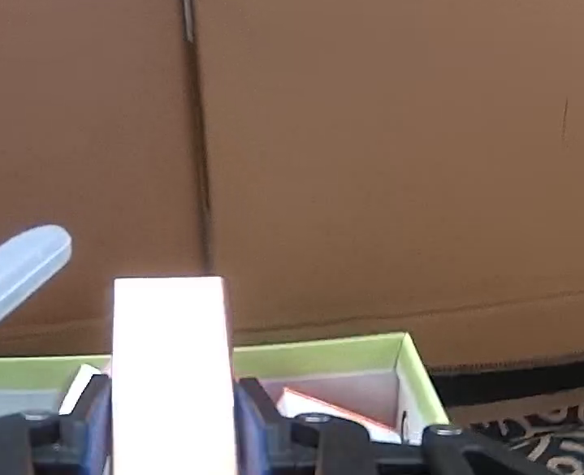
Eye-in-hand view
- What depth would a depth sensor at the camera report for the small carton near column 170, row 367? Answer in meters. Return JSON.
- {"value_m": 0.13}
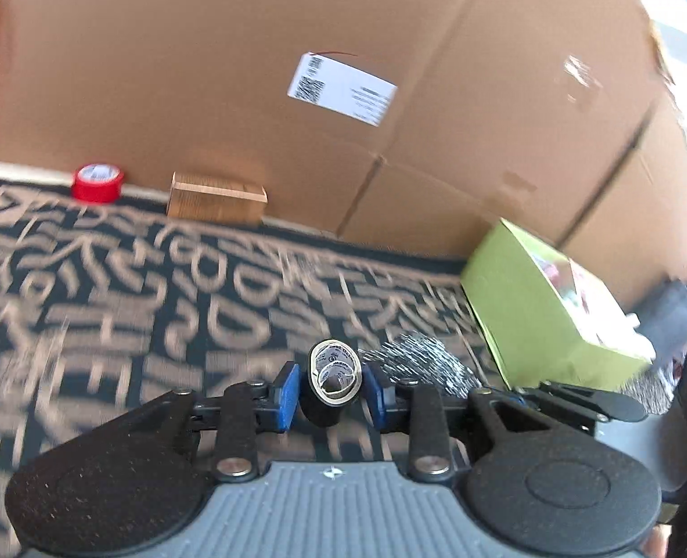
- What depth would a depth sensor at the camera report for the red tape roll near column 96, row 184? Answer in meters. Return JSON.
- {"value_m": 0.20}
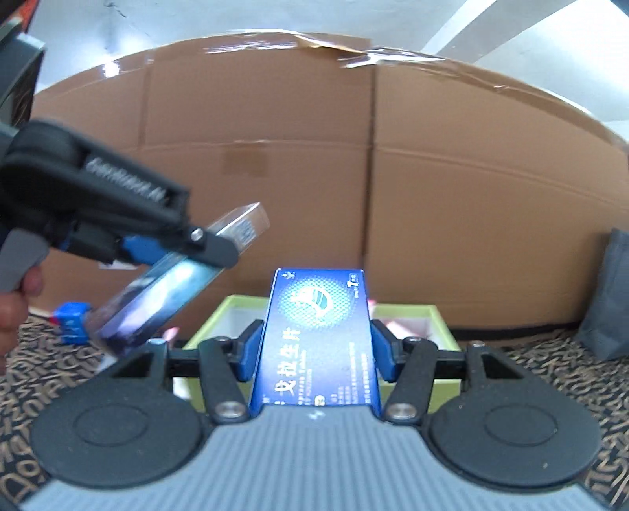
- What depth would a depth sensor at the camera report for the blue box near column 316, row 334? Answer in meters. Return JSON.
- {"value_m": 0.12}
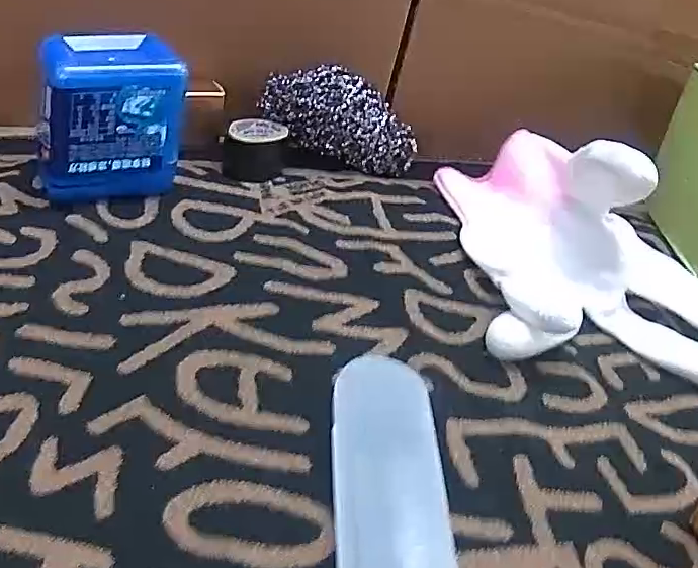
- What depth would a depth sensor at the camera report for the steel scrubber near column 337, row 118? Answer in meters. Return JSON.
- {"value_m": 0.35}
